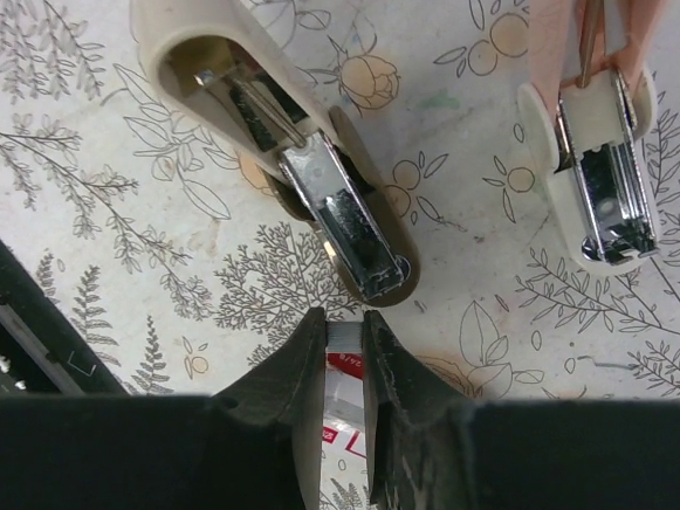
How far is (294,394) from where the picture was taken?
79 millimetres

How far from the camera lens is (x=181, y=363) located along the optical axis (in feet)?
0.61

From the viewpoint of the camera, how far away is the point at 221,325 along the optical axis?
17.9 centimetres

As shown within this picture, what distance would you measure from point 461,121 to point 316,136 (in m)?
0.05

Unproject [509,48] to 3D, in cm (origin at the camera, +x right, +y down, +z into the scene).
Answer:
(5.1, -6.2, 13.6)

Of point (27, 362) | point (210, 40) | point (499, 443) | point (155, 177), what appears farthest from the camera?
point (27, 362)

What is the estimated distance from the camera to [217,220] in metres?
0.17

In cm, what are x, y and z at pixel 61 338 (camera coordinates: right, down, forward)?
(-12.4, 3.7, 20.3)

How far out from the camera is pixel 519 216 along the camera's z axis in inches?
5.87

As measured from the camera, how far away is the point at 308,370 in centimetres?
9.2

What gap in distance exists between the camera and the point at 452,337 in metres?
0.16

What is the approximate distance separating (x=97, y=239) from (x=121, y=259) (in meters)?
0.01

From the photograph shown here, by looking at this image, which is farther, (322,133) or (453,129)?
(453,129)

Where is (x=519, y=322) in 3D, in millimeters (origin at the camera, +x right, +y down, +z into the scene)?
(63, 24, 159)

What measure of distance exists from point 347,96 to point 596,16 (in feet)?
0.24

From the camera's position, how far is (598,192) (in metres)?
0.13

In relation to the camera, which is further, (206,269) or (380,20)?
(206,269)

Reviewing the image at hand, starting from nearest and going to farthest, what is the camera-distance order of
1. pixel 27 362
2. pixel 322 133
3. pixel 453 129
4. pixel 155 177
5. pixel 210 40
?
1. pixel 210 40
2. pixel 322 133
3. pixel 453 129
4. pixel 155 177
5. pixel 27 362

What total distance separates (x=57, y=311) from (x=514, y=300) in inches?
7.35

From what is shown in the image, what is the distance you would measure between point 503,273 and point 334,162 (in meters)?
0.07

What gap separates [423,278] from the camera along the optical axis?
0.16m

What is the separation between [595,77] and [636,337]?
90 millimetres

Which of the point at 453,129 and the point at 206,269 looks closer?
the point at 453,129
